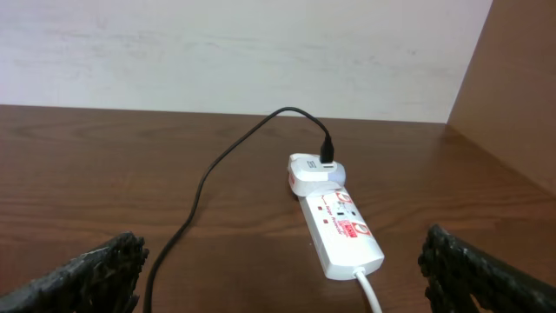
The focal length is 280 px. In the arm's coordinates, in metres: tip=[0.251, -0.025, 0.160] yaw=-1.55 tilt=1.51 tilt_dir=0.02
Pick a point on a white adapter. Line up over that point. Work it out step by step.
White adapter: pixel (313, 175)
Going straight down, the gripper lands: below the image
Offset right in the image ≈ 0.053 m
Offset up in the image ≈ 0.228 m
Image right, in the arm's axes = (cos(yaw), sin(yaw)) = (cos(-1.55), sin(-1.55)) = (0.021, -1.000)
Image up, in the arm's axes = (-sin(yaw), cos(yaw)) = (1.000, 0.021)
Move = offset right × image right + offset up × image up = 0.053 × (0.021, -1.000) + 0.228 × (1.000, 0.021) = (0.229, -0.048) m
Target = tip + move = (0.251, -0.025) + (0.229, -0.048) = (0.480, -0.073) m
Length of the move = √(0.229² + (-0.048)²) = 0.234 m
Already lined up (within 0.02 m)? 0.234 ≥ 0.02, so no
